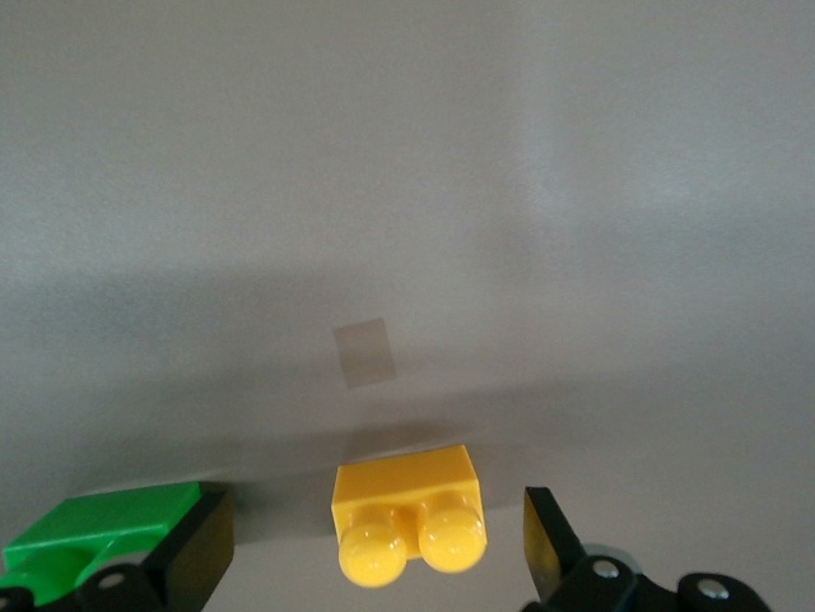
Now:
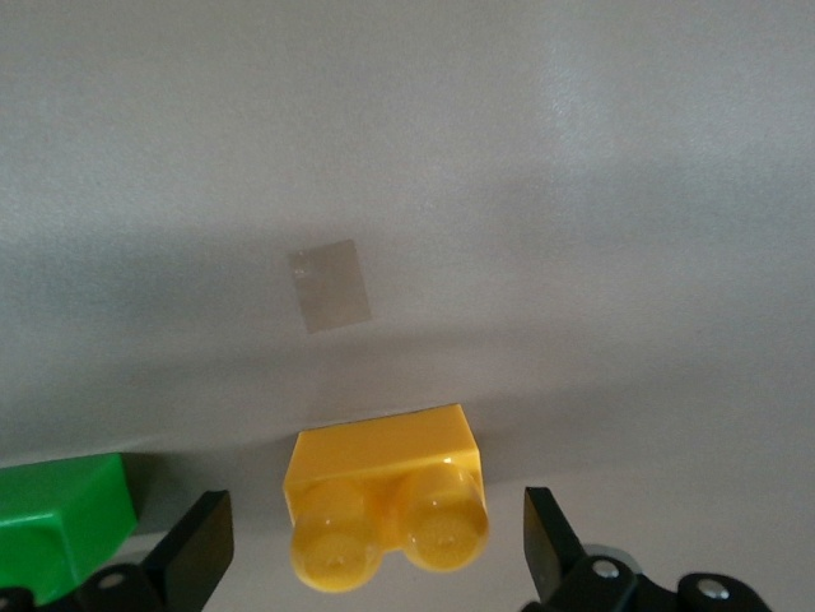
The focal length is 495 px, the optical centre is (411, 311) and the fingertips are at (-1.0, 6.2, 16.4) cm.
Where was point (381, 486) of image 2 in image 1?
[404, 508]
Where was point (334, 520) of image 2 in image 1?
[369, 534]
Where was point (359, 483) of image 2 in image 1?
[387, 506]
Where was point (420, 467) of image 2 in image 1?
[433, 493]
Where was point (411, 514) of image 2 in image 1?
[428, 529]
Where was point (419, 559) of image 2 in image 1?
[436, 563]
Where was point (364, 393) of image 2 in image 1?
[389, 435]
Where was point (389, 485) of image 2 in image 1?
[409, 507]
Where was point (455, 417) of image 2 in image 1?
[460, 455]
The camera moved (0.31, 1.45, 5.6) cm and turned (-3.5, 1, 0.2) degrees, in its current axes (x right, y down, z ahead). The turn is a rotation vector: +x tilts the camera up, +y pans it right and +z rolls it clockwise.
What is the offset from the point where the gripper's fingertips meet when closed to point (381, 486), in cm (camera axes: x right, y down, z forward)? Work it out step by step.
In image 1: (404, 508)
Lens distortion: small
With the camera's turn undone = (404, 508) rotated by (3.5, -1, -0.2) degrees = (396, 474)
Parallax in x = 396 - 381 = 15 px
Pixels from centre = 396 - 411 = -15 px
Depth = (focal length · move right - pixels from centre · move ahead) / parallax = (495 · 0.31 - (-15) · 5.6) / 15 = (153.45 - (-84)) / 15 = 237.45 / 15 = 15.8 cm
Right of the camera = (x - centre x) · depth / focal length = (381 - 411) · 15.8 / 495 = -1.0 cm
Down from the camera = (y - centre y) · depth / focal length = (486 - 311) · 15.8 / 495 = 5.6 cm
From the fingertips = (right, down, depth) - fingertips = (-1.0, 5.6, 15.8) - (-1.0, 6.2, 16.4) = (0.0, -0.6, -0.6) cm
Between the fingers? yes
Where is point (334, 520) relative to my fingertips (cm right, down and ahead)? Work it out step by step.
In image 1: (369, 534)
Lens distortion: small
With the camera's turn undone = (369, 534) rotated by (3.5, -1, -0.2) degrees = (362, 499)
Parallax in x = 362 - 334 = 28 px
Pixels from centre = 362 - 411 = -49 px
Depth = (focal length · move right - pixels from centre · move ahead) / parallax = (495 · 0.31 - (-49) · 5.6) / 28 = (153.45 - (-274.4)) / 28 = 427.85 / 28 = 15.3 cm
Right of the camera = (x - centre x) · depth / focal length = (334 - 411) · 15.3 / 495 = -2.4 cm
Down from the camera = (y - centre y) · depth / focal length = (520 - 311) · 15.3 / 495 = 6.5 cm
From the fingertips = (right, down, depth) - fingertips = (-2.4, 6.5, 15.3) - (-1.0, 6.2, 16.4) = (-1.4, 0.3, -1.1) cm
Between the fingers? yes
